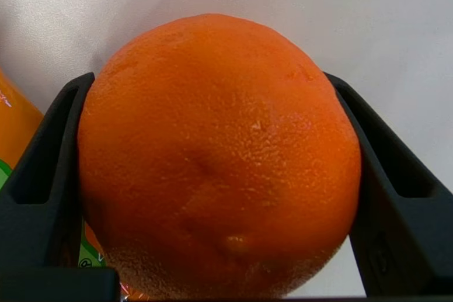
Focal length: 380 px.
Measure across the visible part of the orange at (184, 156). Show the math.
Real size ≈ 6.3 cm
Edge pixels: (78, 158), (361, 155)
Size in the image = √((361 - 78)² + (158 - 155)²) = 283 px
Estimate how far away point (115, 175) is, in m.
0.079
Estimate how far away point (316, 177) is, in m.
0.075
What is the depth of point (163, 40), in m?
0.086
